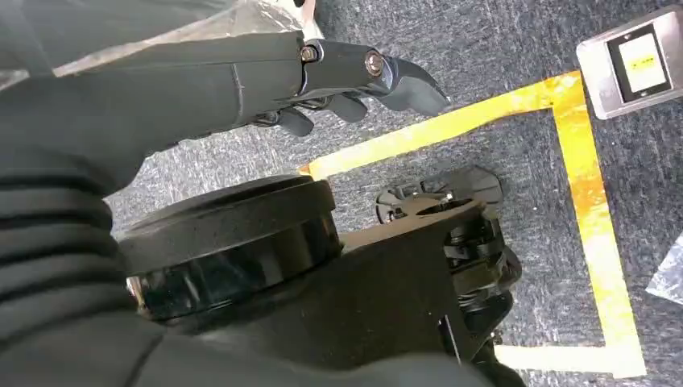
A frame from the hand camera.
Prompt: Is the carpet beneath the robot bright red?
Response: No, the carpet is grey rather than bright red.

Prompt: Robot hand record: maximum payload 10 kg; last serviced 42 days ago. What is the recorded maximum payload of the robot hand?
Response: The recorded maximum payload of the robot hand is 10 kg.

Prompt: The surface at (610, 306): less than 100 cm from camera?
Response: Yes

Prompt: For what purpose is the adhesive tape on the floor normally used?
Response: Adhesive tape of this kind is normally used to stick things together or to mark out areas on a surface.

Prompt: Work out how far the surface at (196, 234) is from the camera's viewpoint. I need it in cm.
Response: 12.8 cm

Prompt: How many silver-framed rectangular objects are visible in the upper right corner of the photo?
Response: There is one silver-framed rectangular object in the upper right corner.

